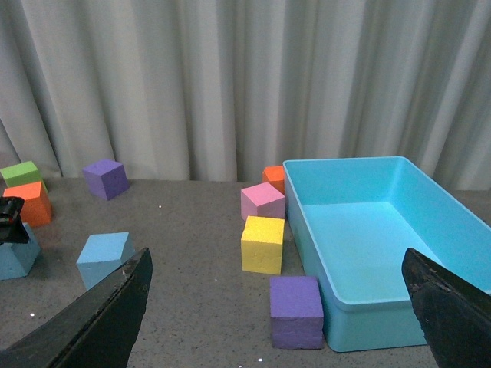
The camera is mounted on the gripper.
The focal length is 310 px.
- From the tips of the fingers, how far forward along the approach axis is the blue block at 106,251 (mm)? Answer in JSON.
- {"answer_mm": 240}
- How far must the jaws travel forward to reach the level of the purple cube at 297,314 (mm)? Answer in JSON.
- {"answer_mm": 142}
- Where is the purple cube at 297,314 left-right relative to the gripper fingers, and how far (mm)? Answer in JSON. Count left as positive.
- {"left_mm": -48}
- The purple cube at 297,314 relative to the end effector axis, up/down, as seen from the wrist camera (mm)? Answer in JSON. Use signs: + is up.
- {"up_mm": -216}
